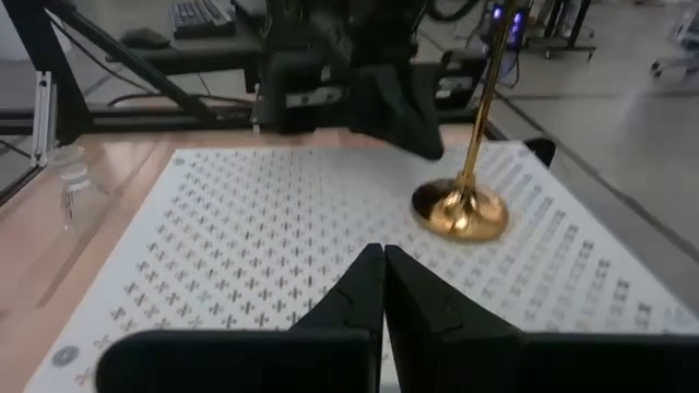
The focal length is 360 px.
Prompt: Compare the depth of the spot at [631, 211] and the spot at [303, 205]. Which is farther?
Response: spot at [631, 211]

Prompt: please estimate depth for the spot at [487, 229]
[metres] Digits only.
Response: 0.23

Prompt: In this picture, how far from the camera is the spot at [630, 98] in metres? Digits only.
Response: 3.20

Prompt: Given the spot at [447, 34] and the spot at [674, 110], return the one closer to the camera.
Response: spot at [674, 110]

Prompt: What's the camera's distance to the spot at [650, 79] in metres? Digits only.
Response: 3.62

